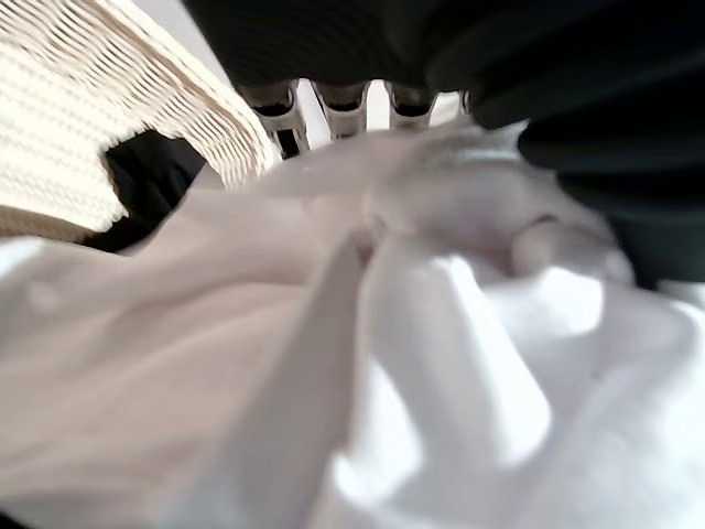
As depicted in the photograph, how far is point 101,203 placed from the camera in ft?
0.85

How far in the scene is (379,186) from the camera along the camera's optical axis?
0.290ft

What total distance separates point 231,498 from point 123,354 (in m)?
0.09

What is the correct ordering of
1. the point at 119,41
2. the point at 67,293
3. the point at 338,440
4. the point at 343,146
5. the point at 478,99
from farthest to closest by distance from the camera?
the point at 119,41 > the point at 67,293 > the point at 343,146 > the point at 338,440 > the point at 478,99

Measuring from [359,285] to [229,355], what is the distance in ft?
0.18

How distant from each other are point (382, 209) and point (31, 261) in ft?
0.57

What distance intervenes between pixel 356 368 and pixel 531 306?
0.04 meters

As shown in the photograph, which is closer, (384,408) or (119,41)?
(384,408)

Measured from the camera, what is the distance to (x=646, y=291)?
0.260 feet

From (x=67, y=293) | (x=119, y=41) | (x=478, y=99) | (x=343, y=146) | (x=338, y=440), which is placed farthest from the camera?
(x=119, y=41)

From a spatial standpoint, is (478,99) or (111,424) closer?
(478,99)

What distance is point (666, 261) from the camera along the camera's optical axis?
7.4cm

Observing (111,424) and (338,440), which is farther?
(111,424)

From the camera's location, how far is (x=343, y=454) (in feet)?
0.25

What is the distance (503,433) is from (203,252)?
0.400ft

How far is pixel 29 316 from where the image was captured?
150mm

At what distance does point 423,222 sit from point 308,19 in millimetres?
47

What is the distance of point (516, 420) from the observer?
0.07 meters

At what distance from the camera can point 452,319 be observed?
75 mm

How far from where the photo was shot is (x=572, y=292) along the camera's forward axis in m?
0.08

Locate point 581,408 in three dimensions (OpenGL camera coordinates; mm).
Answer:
(48, -27, -75)

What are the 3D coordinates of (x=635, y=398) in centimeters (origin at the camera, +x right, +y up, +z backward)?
(5.8, -2.4, -7.3)

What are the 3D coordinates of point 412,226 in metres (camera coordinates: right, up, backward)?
(0.013, 0.014, -0.086)
